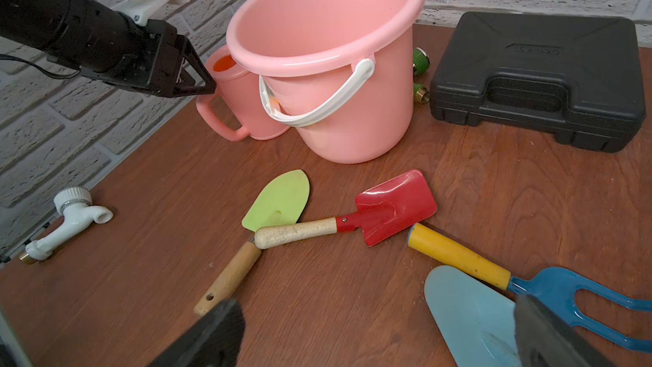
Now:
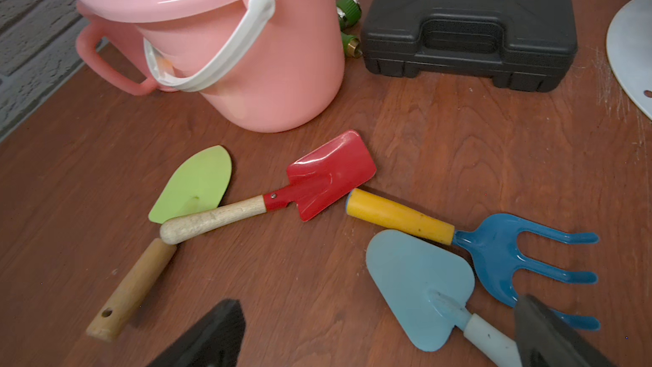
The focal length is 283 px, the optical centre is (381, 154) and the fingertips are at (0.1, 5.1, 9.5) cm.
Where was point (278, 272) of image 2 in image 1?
[343, 288]
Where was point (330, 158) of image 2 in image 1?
[395, 192]
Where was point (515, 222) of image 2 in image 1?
[573, 278]
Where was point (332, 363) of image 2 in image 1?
out of view
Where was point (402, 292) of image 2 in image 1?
[456, 327]
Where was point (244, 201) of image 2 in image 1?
[319, 221]
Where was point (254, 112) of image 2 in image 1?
[333, 144]
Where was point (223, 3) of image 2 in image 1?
[335, 67]
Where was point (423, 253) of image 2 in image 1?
[478, 293]
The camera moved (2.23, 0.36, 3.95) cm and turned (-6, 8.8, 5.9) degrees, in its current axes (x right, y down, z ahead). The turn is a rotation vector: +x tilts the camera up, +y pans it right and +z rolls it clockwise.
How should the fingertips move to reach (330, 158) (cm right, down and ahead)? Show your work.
Same point in image 1: (395, 192)
Lens distortion: small
With the camera's turn undone = (395, 192) rotated by (6, -8.8, -5.9) degrees = (354, 163)
Disparity in x = 354 - 330 = 24 px
Pixels from centre = 354 - 381 = -27 px
Depth = (focal length * move right - pixels from centre * move ahead) / disparity = (283 * 2.23 - (-27) * 3.95) / 24 = (631.09 - (-106.65)) / 24 = 737.74 / 24 = 30.7 cm
Right of the camera = (x - centre x) * depth / focal length = (330 - 381) * 30.7 / 283 = -5.5 cm
Down from the camera = (y - centre y) * depth / focal length = (158 - 154) * 30.7 / 283 = 0.4 cm
Offset = (right, down, depth) - fingertips = (-5.5, 0.4, 30.7) - (0.1, 5.1, 9.5) = (-5.6, -4.7, 21.2) cm
Between the fingers? no
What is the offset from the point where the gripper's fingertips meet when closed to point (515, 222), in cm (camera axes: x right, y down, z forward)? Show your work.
Same point in image 1: (573, 278)
Lens distortion: small
With the camera's turn undone = (573, 278) rotated by (6, -8.8, -5.9) degrees = (519, 220)
Disparity in x = 519 - 515 = 4 px, too small to triangulate
Depth ≈ 25.7 cm
Right of the camera ≈ 12.2 cm
Down from the camera ≈ 5.7 cm
Offset = (right, down, depth) - fingertips = (12.2, 5.7, 25.7) - (0.1, 5.1, 9.5) = (12.1, 0.6, 16.2) cm
Between the fingers? no
